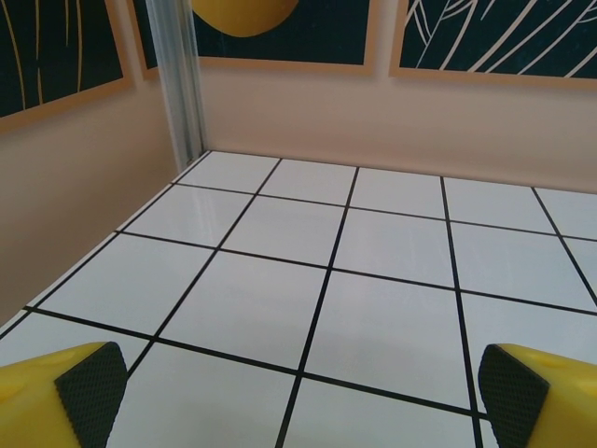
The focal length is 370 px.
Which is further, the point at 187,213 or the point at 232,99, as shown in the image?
the point at 232,99

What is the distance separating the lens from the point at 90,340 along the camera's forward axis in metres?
0.243

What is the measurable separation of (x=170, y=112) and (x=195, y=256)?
0.808 feet

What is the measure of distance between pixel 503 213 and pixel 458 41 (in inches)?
7.52

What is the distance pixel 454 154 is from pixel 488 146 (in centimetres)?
3.8

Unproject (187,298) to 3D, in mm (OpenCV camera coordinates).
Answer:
(-82, 54, 276)

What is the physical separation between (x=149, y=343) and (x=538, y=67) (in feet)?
1.497

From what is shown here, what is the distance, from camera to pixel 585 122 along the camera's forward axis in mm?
404

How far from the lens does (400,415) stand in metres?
0.201

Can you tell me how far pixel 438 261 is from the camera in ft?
1.022

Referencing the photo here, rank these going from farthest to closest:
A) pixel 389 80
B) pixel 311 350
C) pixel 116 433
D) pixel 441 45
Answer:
1. pixel 389 80
2. pixel 441 45
3. pixel 311 350
4. pixel 116 433

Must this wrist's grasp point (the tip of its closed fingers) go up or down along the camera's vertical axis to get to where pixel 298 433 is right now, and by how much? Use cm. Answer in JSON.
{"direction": "down", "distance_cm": 7.5}

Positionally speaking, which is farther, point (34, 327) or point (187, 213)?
point (187, 213)

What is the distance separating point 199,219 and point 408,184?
23.7cm

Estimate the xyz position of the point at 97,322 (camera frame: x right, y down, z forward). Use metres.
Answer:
(-0.139, 0.067, 0.256)

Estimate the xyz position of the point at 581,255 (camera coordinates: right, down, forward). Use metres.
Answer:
(0.247, 0.025, 0.317)

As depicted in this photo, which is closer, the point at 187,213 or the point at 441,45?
the point at 187,213

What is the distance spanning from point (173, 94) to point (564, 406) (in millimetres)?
495

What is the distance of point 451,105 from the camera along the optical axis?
0.431 m

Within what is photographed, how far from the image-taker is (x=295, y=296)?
27.8 cm

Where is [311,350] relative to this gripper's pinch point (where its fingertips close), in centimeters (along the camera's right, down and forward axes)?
(0.8, 4.6, 14.4)

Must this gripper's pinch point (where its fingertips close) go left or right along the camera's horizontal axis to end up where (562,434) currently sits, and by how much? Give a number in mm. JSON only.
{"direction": "right", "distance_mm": 47}

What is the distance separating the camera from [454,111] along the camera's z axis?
43.3cm

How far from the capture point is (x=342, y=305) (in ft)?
0.885

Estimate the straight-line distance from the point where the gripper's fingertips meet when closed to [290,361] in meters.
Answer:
0.146

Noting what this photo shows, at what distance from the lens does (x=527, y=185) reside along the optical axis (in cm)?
45.1

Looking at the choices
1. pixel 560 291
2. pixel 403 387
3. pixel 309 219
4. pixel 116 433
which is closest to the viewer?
pixel 116 433
